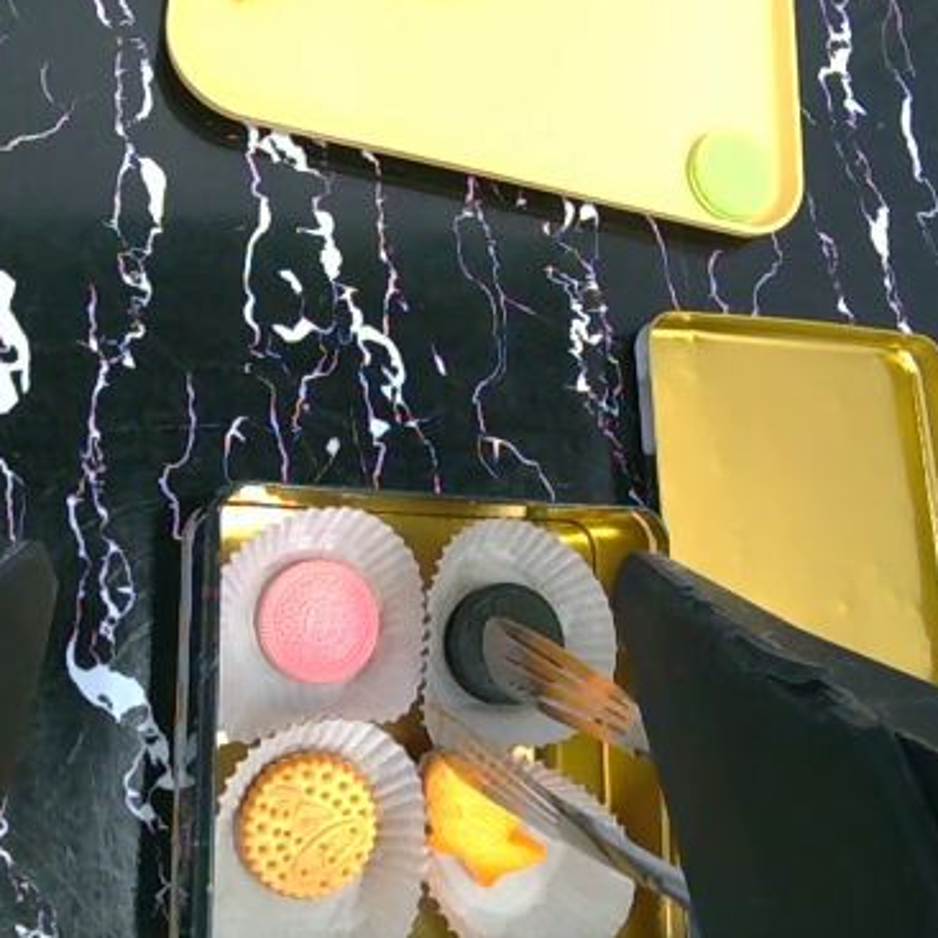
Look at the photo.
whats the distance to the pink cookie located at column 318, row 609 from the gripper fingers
213 millimetres
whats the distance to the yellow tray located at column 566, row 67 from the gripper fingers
378 millimetres
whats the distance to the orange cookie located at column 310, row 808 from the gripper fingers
217 millimetres
